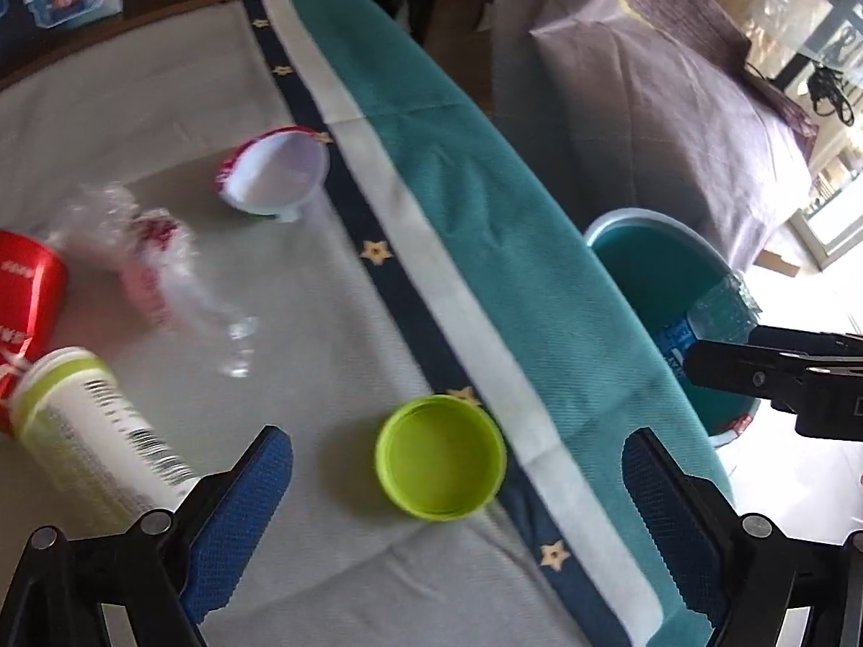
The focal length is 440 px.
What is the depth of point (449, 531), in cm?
18.2
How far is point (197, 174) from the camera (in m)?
0.225
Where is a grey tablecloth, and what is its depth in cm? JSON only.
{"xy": [360, 627], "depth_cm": 15.2}
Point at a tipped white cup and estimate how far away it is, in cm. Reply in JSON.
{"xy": [275, 170], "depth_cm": 23.2}
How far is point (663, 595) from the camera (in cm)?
19.0
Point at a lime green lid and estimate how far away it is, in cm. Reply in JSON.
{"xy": [441, 457], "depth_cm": 19.5}
